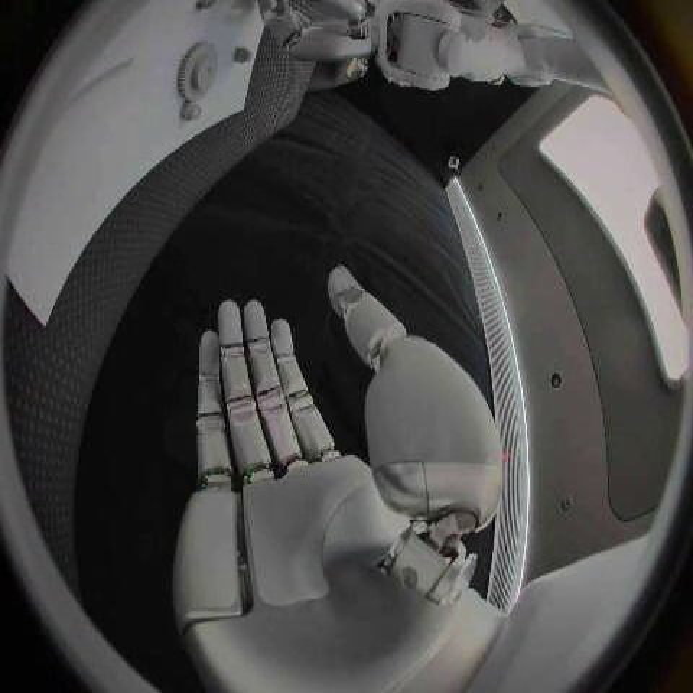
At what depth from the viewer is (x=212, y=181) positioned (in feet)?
0.895

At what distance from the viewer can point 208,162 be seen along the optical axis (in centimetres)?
22.9

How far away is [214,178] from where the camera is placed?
0.895 ft
